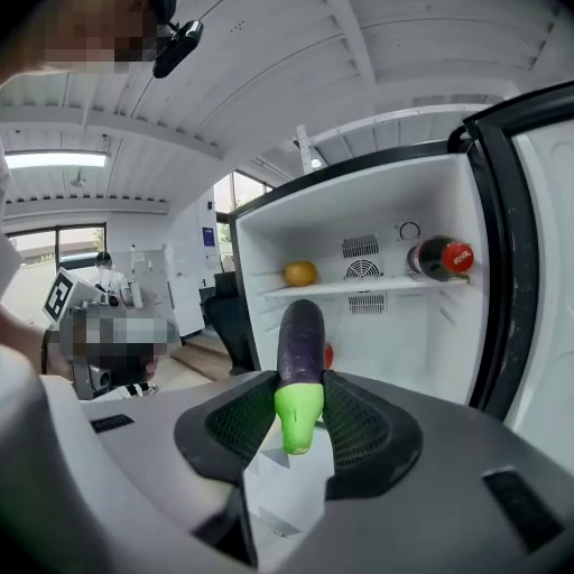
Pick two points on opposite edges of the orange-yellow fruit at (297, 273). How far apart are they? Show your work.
True size ≈ 7.7 cm
Endpoints: (283, 273), (316, 273)
Apparent size = 316 - 283 = 33 px
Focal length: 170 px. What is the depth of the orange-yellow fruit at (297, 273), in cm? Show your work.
Distance = focal length · true size / apparent size = 170 · 7.7 / 33 = 39.7 cm
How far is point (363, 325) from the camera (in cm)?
42.7
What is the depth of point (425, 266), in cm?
19.5
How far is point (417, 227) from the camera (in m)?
0.32
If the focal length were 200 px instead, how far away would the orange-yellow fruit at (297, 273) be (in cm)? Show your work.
Distance = focal length · true size / apparent size = 200 · 7.7 / 33 = 46.7 cm
